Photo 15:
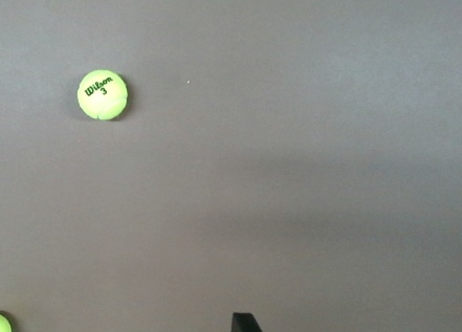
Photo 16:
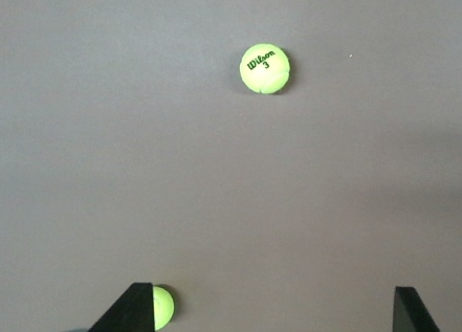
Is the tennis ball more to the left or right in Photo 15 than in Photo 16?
left
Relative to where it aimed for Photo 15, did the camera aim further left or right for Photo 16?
left
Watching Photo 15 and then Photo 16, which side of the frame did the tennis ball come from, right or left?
left
